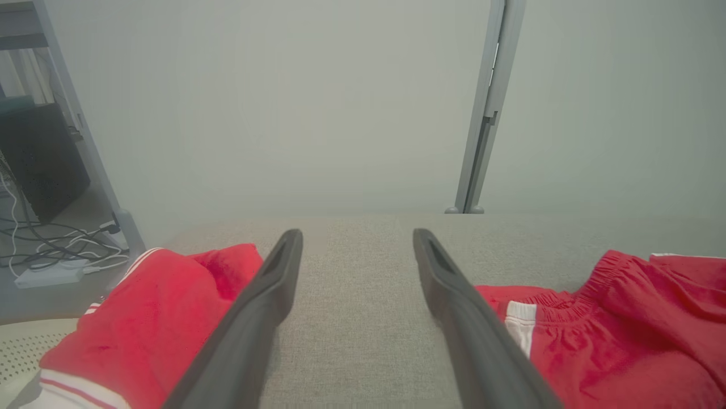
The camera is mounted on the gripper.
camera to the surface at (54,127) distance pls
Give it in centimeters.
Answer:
130.2cm.
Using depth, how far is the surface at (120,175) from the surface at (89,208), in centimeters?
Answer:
94.1cm.
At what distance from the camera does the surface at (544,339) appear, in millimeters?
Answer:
212mm.
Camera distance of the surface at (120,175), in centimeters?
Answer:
73.2cm.
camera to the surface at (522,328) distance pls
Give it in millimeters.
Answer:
219mm.
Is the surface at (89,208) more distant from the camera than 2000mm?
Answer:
No.
